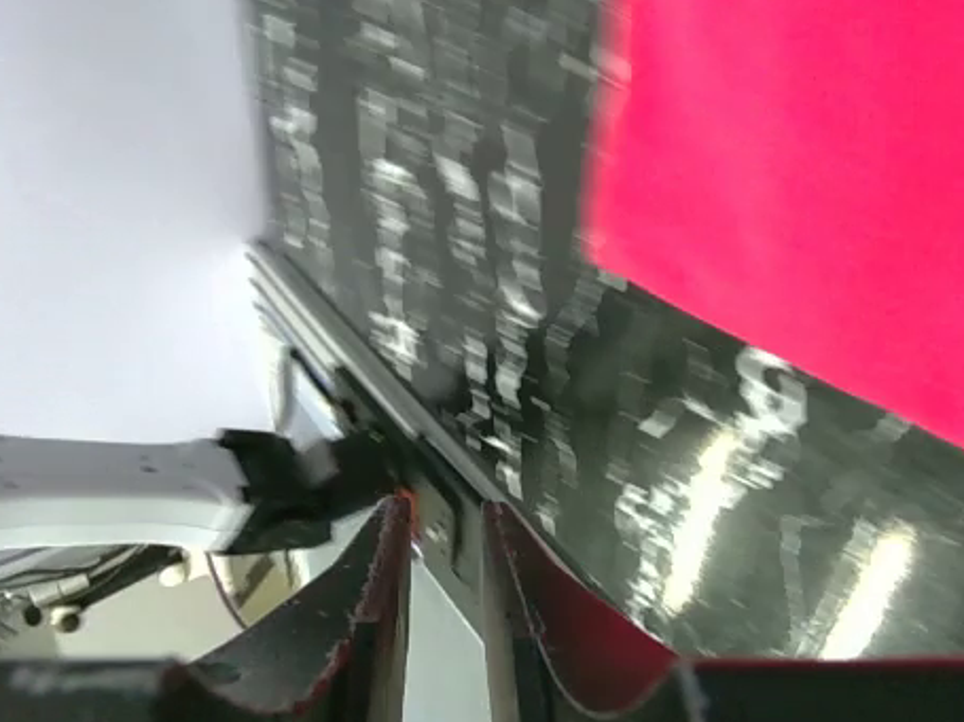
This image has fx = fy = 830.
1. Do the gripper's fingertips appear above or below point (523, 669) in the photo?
Above.
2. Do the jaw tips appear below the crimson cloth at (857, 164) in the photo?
Yes.
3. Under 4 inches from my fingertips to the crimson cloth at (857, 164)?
No.
